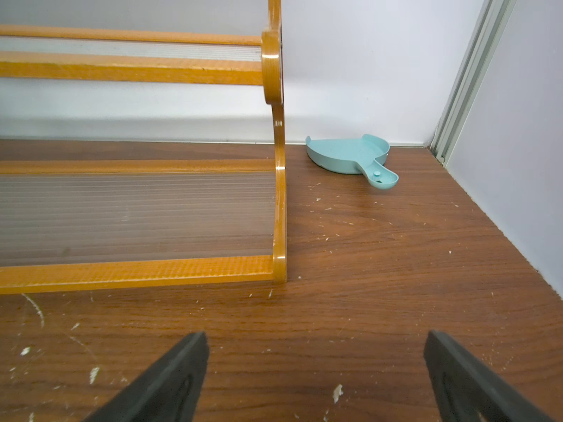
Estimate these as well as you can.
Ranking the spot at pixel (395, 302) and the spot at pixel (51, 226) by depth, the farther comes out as the spot at pixel (51, 226).
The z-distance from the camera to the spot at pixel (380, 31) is 37.6 cm.
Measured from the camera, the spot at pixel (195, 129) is 46.8 cm away.
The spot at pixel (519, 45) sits 30.8 cm from the camera.
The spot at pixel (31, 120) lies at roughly 47.9 cm from the camera.
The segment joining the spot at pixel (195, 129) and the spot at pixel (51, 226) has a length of 25.8 cm.
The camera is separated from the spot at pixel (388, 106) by 43.4 cm.
